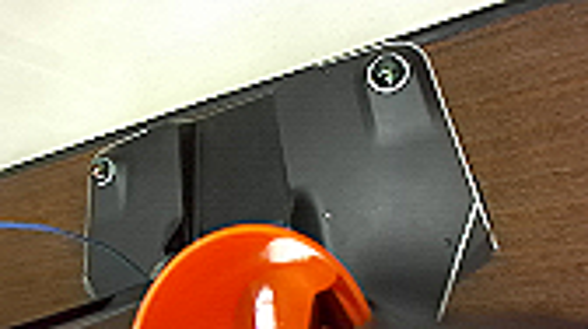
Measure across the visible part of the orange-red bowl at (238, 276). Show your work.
Actual span ≈ 7.2 cm
Opposite edges: (159, 276), (348, 276)
Span in the image = 348 - 159 = 189 px
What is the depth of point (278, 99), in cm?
50.3
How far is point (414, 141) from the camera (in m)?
0.41
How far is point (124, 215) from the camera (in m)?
0.58
